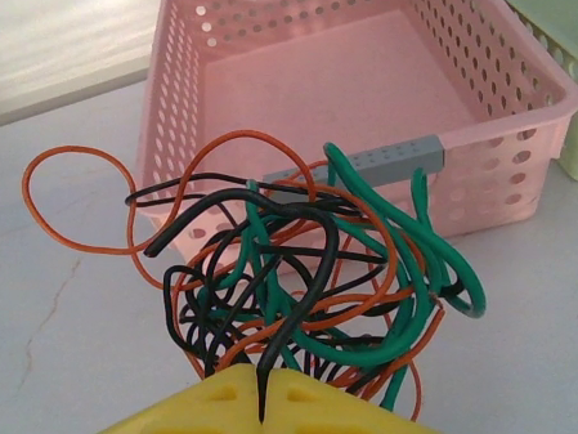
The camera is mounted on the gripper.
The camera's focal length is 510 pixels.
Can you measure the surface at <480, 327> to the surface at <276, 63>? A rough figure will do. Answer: 29 centimetres
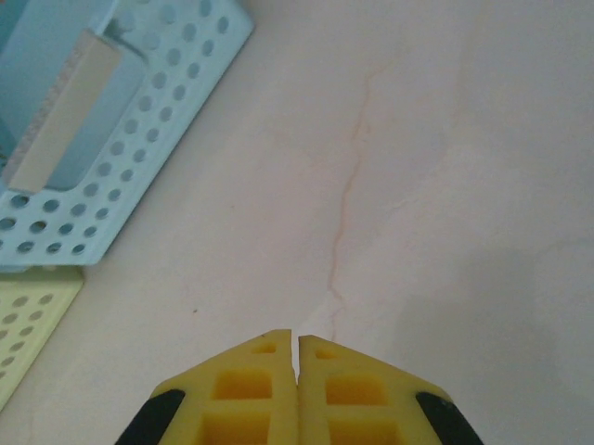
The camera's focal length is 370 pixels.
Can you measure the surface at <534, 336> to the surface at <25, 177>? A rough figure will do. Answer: 22 centimetres
